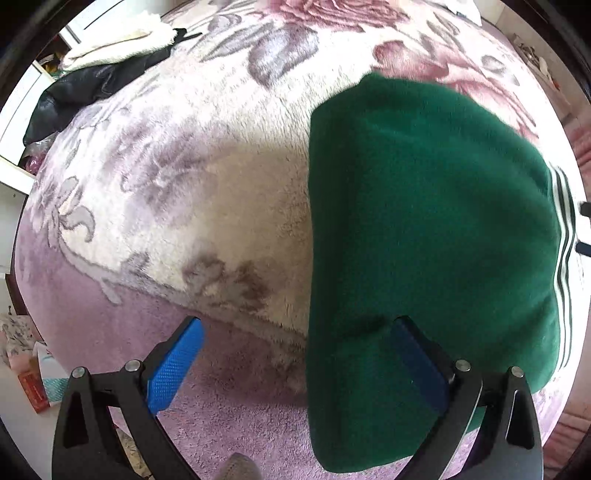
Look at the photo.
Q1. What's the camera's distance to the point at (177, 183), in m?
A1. 0.222

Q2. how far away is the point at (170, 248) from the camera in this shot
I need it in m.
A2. 0.209

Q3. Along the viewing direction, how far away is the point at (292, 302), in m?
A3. 0.195

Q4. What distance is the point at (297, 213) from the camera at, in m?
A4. 0.208

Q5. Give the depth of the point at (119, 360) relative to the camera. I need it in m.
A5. 0.189

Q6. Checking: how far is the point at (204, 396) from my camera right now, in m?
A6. 0.181

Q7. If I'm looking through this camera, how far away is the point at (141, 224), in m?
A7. 0.217

